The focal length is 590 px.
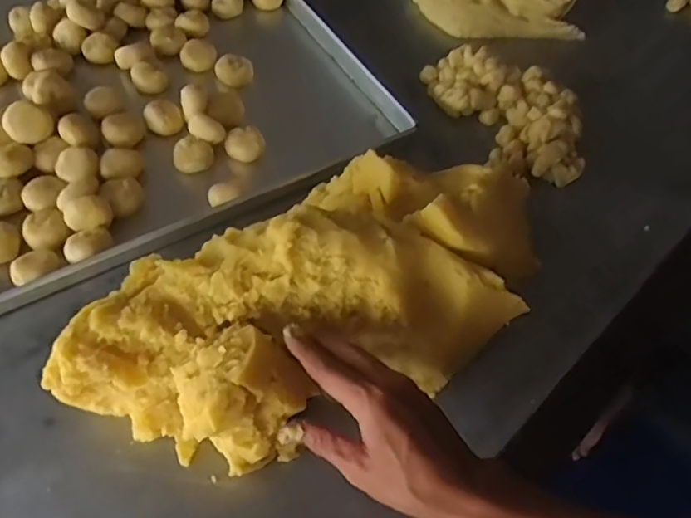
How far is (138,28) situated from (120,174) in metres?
0.25

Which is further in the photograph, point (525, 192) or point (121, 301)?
point (525, 192)

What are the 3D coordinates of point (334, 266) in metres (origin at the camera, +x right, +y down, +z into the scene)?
(-0.008, 0.005, 0.444)

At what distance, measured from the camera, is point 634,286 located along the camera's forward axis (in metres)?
0.54

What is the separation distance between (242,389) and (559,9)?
0.62 metres

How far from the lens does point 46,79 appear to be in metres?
0.62

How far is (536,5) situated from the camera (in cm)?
73.1

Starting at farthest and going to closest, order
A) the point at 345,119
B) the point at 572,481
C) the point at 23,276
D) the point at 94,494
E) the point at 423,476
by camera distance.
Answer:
the point at 572,481 > the point at 345,119 > the point at 23,276 > the point at 94,494 > the point at 423,476

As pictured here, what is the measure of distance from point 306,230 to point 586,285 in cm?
26.7

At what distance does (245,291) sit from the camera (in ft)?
1.46

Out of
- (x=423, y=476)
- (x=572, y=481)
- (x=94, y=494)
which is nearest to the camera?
(x=423, y=476)

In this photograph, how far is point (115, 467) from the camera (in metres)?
0.44

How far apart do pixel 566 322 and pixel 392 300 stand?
16.9cm

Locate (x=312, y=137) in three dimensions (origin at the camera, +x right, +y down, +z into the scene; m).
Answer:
(-0.037, -0.137, 0.670)

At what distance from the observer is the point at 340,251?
445 mm

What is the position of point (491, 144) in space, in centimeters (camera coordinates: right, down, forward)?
(16.1, -12.6, 65.4)

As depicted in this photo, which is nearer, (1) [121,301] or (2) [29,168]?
(1) [121,301]

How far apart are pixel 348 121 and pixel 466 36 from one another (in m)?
0.22

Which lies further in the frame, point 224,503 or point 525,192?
point 525,192

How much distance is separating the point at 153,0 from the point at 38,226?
0.35 metres

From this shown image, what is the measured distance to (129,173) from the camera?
1.898 feet

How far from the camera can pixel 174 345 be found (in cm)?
43.5

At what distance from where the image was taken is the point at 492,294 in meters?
0.47
